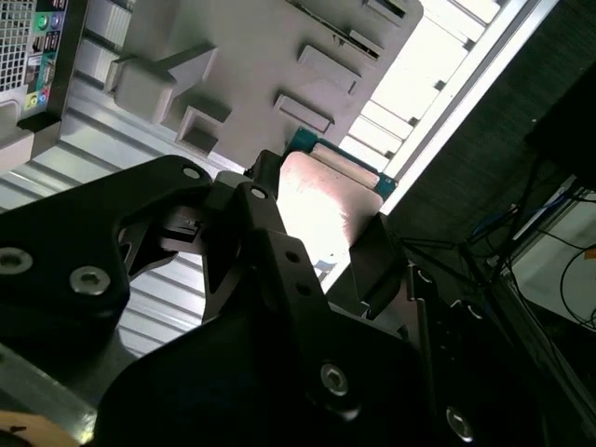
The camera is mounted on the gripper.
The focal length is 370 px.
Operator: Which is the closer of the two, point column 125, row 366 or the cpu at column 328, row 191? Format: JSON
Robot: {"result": "point column 125, row 366"}
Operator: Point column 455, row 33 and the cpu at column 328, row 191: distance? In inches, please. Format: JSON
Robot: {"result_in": 10.3}
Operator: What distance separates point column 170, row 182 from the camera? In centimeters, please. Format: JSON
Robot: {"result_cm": 9.9}
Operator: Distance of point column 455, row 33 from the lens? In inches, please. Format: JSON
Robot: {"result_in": 12.5}
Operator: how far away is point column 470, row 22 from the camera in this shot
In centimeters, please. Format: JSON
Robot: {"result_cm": 31.2}
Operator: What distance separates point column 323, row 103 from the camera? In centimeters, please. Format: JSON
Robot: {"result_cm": 34.6}
